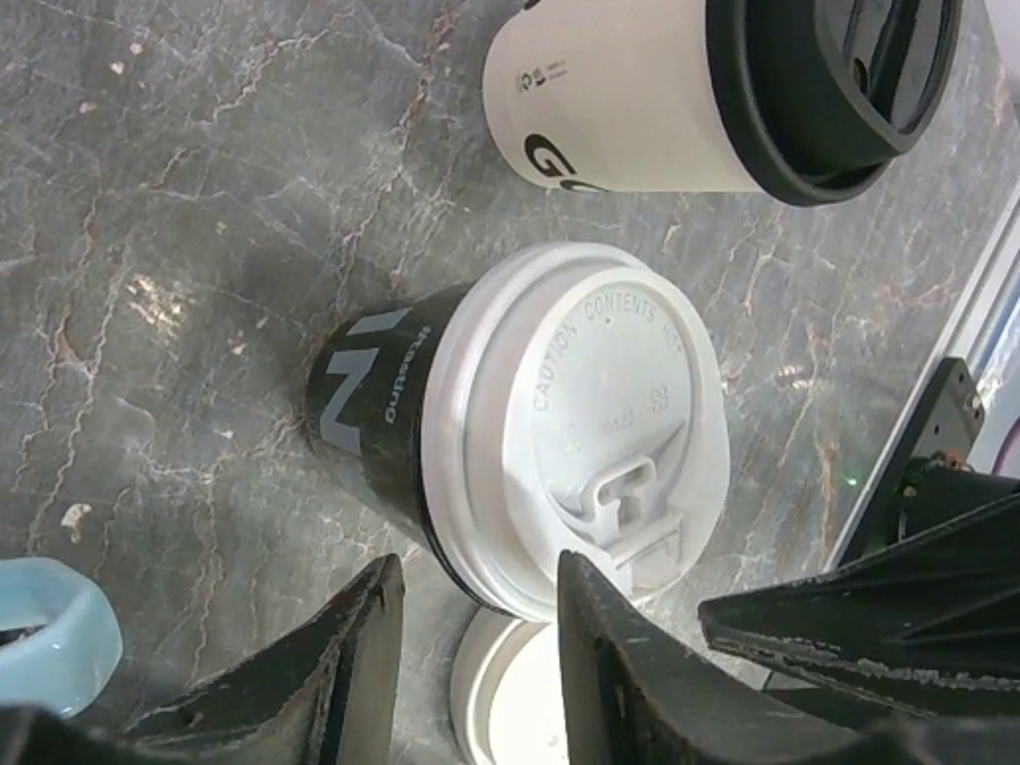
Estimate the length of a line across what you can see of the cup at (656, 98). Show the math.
Physical span ≈ 13.4 cm
Edge pixels: (485, 98), (937, 98)
Apparent span = 937 - 485 = 452 px
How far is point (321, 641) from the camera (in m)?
0.098
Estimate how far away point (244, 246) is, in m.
0.224
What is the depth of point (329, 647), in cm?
9.6
